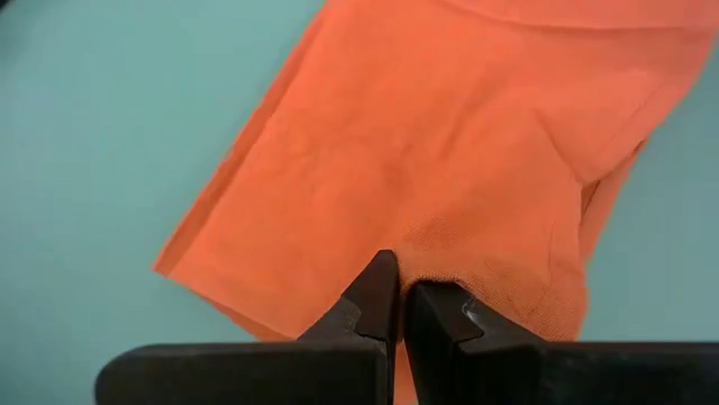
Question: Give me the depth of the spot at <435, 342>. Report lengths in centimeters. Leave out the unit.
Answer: 6.9

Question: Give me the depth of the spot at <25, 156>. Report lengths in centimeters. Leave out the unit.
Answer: 24.0

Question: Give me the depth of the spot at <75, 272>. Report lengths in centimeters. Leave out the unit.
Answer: 22.7

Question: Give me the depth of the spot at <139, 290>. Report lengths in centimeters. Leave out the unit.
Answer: 22.7

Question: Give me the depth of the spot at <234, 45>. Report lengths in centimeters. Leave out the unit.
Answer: 26.3

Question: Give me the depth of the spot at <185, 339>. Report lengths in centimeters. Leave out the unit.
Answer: 22.3

